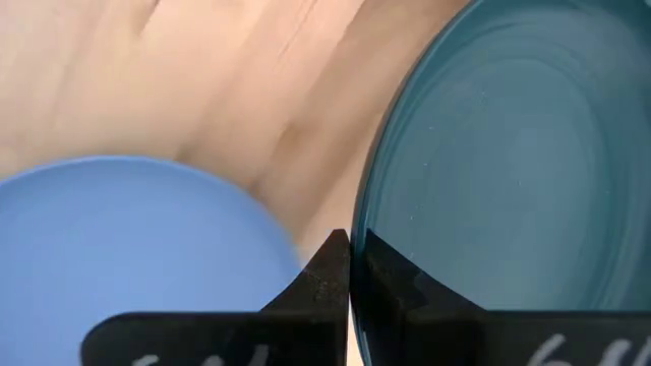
The distance from the camera to the point at (551, 210) comes out to 149 millimetres.
In this photo, of the point at (30, 202) and the point at (198, 295), the more distant one is the point at (198, 295).
The camera is separated from the point at (320, 218) by 227 millimetres.
Looking through the camera, the point at (116, 228) is about 174 millimetres away.
Seen from the camera, the point at (238, 154) lies at a depth of 199 millimetres.
